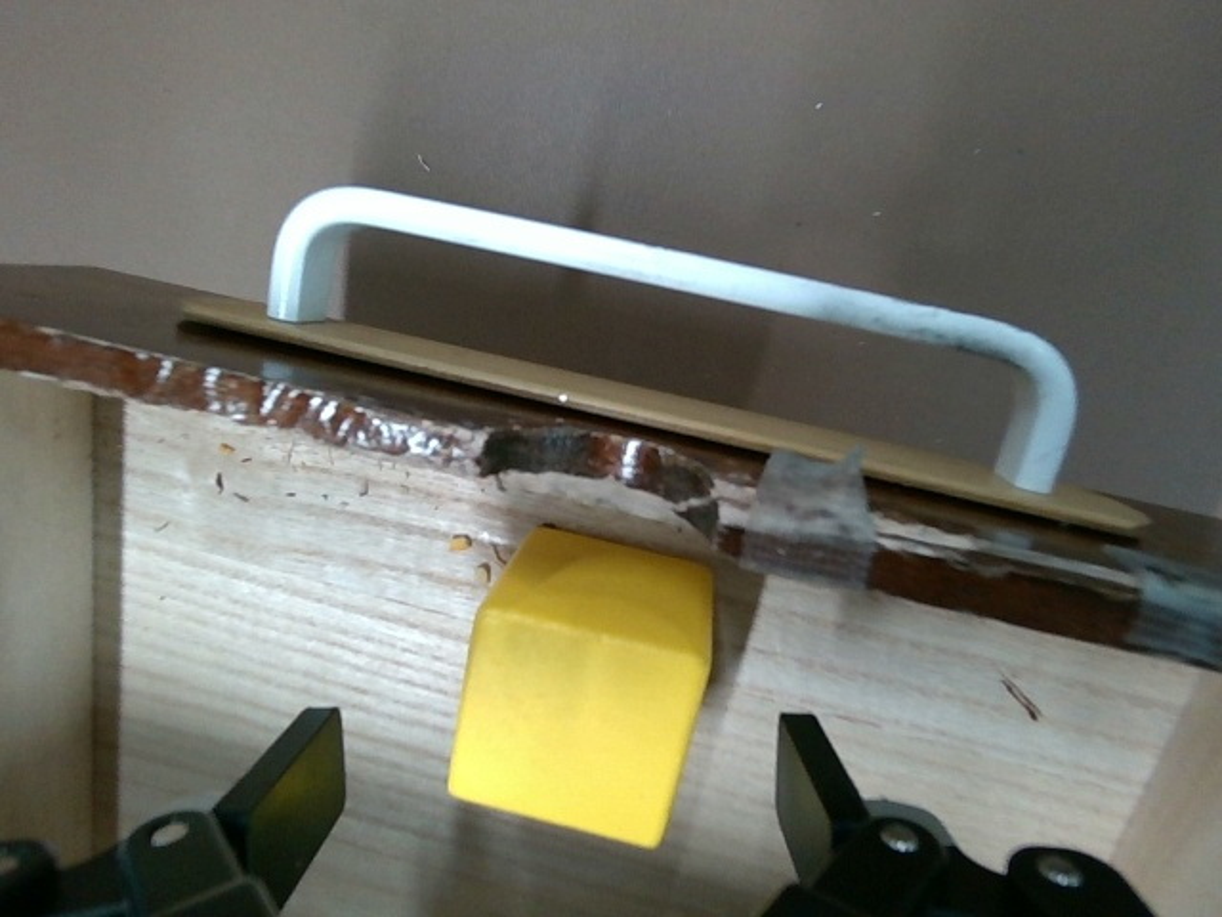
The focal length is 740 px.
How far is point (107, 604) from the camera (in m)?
0.222
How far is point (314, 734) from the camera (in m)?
0.136
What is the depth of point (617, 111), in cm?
27.3
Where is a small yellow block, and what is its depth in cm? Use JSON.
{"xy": [592, 640], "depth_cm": 15.0}
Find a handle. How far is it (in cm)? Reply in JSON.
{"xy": [319, 224], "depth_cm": 15.2}
